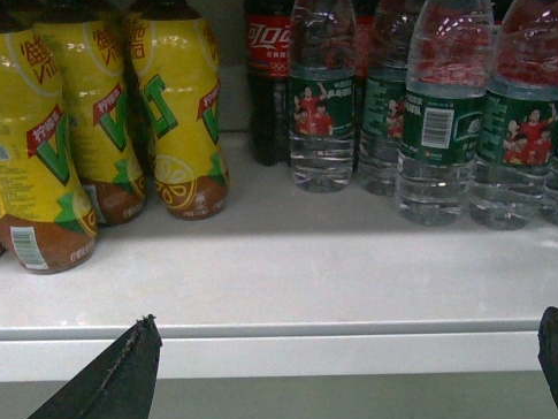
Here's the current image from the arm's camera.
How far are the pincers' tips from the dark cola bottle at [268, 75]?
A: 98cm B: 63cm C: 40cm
C

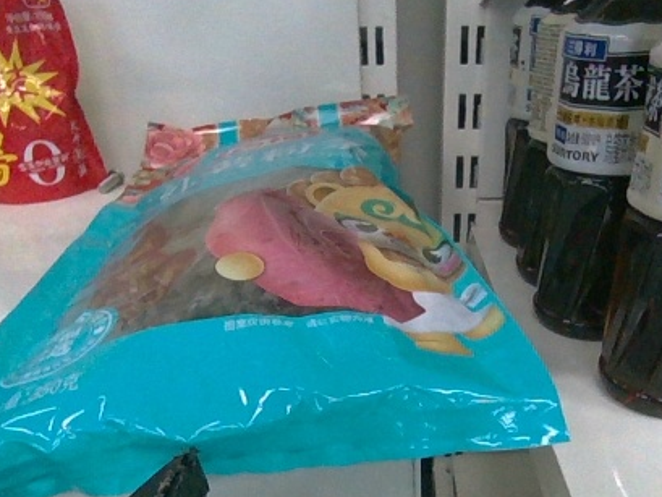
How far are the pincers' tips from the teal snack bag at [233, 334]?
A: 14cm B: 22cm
A

